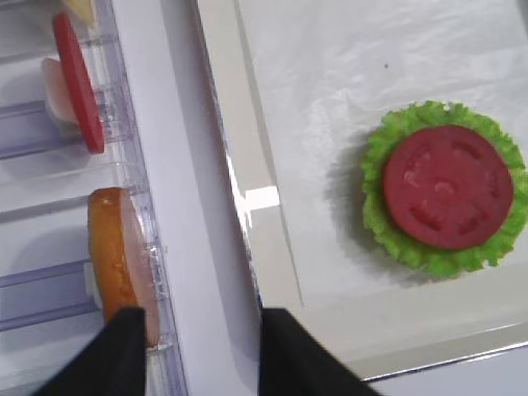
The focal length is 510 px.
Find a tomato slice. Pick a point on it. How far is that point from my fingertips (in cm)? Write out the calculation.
Where the fingertips would meet: pixel (206, 343), depth ≈ 12.1 cm
Tomato slice: pixel (447, 179), depth ≈ 32.7 cm
Forward = object depth − fingertip depth = 32.7 − 12.1 = 20.6 cm
Right of the fingertips ≈ 15.5 cm
Down from the fingertips ≈ -5.7 cm
Total distance = √(forward² + right² + down²) = √(20.6² + 15.5² + (-5.7)²) = 26.4 cm
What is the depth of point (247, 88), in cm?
36.0
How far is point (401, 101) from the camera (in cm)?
36.1
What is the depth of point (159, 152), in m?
0.35
